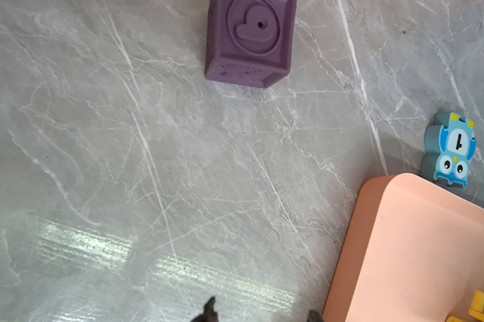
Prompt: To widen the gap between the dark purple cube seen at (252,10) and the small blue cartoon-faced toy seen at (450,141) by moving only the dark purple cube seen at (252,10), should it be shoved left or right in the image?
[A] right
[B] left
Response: [B] left

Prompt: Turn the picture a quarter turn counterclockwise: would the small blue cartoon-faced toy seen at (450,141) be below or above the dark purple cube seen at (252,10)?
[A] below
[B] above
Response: [B] above

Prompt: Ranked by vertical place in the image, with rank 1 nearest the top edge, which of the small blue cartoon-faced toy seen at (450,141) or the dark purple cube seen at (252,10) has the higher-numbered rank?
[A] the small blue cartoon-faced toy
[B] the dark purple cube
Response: [A] the small blue cartoon-faced toy

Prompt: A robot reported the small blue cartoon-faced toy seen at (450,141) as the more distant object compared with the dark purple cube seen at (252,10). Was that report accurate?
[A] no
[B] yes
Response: [B] yes

